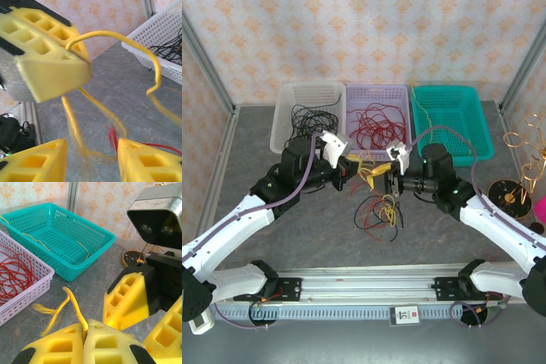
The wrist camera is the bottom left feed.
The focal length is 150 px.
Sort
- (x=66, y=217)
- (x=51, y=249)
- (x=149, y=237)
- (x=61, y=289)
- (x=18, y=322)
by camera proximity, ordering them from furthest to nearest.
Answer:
(x=66, y=217) > (x=51, y=249) > (x=61, y=289) > (x=18, y=322) > (x=149, y=237)

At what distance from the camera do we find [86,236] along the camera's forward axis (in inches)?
24.14

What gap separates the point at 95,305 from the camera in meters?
0.45

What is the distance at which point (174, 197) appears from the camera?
9.2 cm

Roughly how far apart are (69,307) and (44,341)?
0.37 m

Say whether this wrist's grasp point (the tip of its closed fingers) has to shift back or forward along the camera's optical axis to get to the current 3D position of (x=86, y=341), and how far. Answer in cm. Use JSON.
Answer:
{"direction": "back", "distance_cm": 2.7}

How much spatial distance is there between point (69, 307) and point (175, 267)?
33.8 centimetres

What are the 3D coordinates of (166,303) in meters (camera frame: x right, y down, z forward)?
(0.082, 0.033, 0.165)

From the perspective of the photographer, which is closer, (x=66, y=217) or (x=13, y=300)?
(x=13, y=300)

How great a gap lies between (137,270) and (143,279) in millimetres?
13

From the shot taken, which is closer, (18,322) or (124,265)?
(18,322)

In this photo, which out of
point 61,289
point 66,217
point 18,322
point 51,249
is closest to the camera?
point 18,322

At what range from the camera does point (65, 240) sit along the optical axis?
0.64 metres

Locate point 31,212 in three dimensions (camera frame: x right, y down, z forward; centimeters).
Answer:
(-23.6, -24.2, 57.9)

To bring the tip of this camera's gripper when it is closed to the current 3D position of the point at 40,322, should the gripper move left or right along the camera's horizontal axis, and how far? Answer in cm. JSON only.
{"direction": "left", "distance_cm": 12.6}

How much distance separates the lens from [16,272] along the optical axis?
17.68 inches

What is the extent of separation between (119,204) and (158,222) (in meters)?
0.65

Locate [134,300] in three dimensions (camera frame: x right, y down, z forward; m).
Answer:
(0.041, 0.026, 0.144)

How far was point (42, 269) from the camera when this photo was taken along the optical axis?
16.53 inches

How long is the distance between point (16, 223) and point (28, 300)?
326 mm

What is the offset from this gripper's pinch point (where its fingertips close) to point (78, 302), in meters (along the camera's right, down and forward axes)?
(-0.035, 0.052, 0.351)

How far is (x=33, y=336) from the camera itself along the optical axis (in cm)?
34.8

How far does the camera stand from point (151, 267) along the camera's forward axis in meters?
0.15

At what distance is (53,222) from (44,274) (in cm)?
34.0

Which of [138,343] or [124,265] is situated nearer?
[138,343]

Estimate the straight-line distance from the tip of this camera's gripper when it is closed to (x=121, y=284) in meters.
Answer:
0.07

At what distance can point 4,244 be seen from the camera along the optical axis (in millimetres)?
490
